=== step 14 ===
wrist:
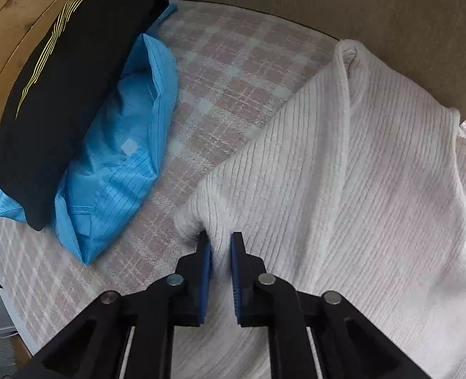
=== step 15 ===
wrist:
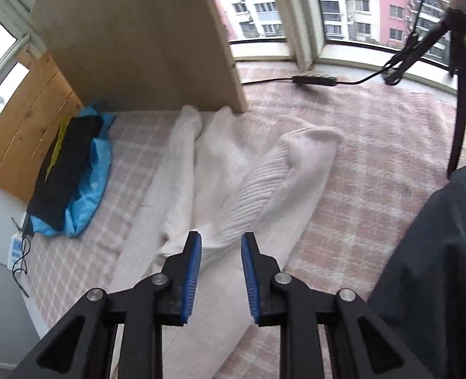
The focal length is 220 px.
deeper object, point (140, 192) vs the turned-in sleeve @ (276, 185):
point (140, 192)
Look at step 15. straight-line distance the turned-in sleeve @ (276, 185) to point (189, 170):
4.6 inches
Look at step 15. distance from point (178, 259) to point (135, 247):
9.6 inches
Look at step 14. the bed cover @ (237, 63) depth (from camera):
7.2 inches
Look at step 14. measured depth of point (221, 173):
5.3 inches
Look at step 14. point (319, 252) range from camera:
4.6 inches
